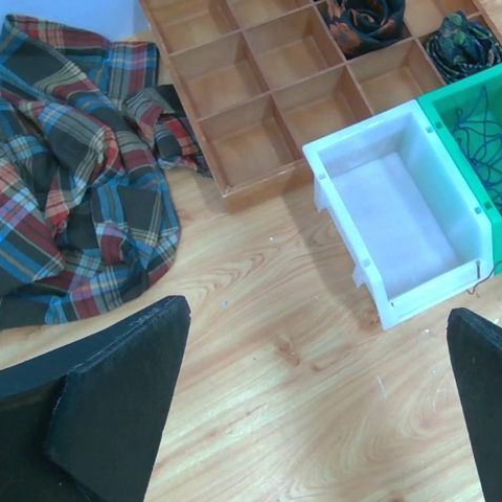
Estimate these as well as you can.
How far do I need to slide sideways to line up with the plaid cloth at (22, 220), in inches? Answer in a sentence.
The lateral shift required before the jaws line up with the plaid cloth at (22, 220) is 10.9in left.
In the direction the gripper is pointing, how far off is the plaid cloth at (22, 220), in inches? Answer in a sentence.
Ignoring sideways offset, the plaid cloth at (22, 220) is ahead of the fingertips along the approach axis by 8.0in.
